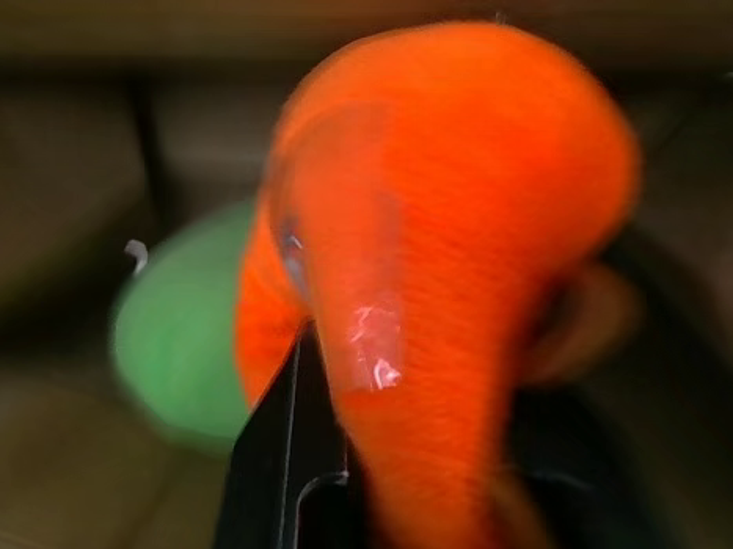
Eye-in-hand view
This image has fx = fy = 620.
1. How distant is the orange plush toy at column 455, row 214 from the spot at column 430, row 91, in cm?
1.5 centimetres
2. Calculate the distance from the spot at column 620, row 460 to the spot at column 503, row 261. Report lengths in cm.
2.3 centimetres
3. Is the orange plush toy at column 455, row 214 less than 10 centimetres away from where the picture was taken?
[1] No
[2] Yes
[2]
4. Give the depth of the spot at column 503, row 261 relative to the camera.
[1] 9.2 centimetres
[2] 6.3 centimetres
[2]
